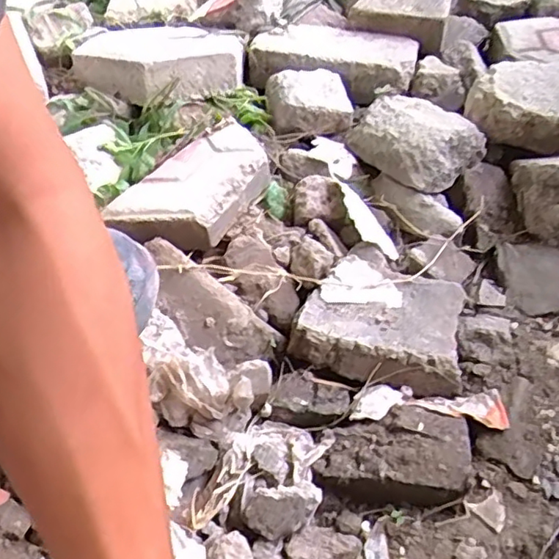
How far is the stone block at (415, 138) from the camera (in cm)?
67.5
